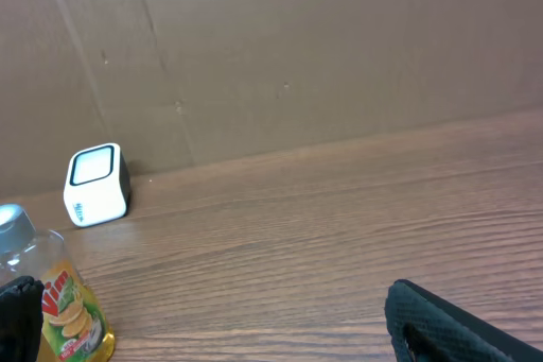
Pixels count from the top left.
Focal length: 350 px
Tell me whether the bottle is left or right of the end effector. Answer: left
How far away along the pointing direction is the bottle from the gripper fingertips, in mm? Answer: 135
